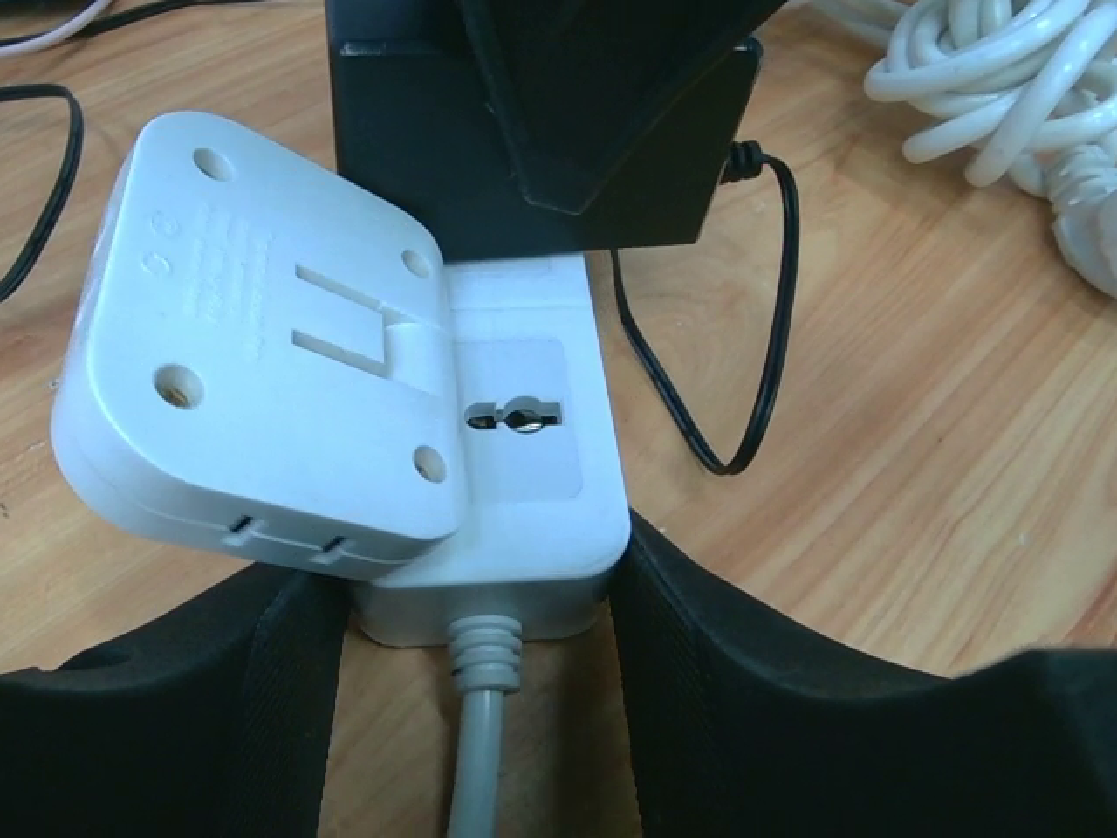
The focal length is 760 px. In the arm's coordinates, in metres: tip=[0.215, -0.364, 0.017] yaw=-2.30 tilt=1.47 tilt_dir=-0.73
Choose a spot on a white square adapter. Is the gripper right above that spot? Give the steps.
White square adapter: pixel (332, 411)
Going straight down, the gripper lands at: (488, 520)
Error right in the image ≈ -0.023 m
Error up in the image ≈ -0.011 m (measured in the arm's xy plane; from this camera angle, the point appears above the landing spot)
Image right, in the arm's axes = (cos(yaw), sin(yaw)) = (cos(-2.30), sin(-2.30)) = (-0.666, -0.746)
Image up, in the arm's axes = (-sin(yaw), cos(yaw)) = (0.746, -0.666)
Move = error right × image right + error up × image up = -0.023 × (-0.666, -0.746) + (-0.011) × (0.746, -0.666) = (0.007, 0.024) m
Target = tip + move = (0.215, -0.364) + (0.007, 0.024) = (0.222, -0.340) m
Distance to move = √(0.007² + 0.024²) = 0.025 m
Lined up (within 0.02 m)? 0.025 ≥ 0.02, so no
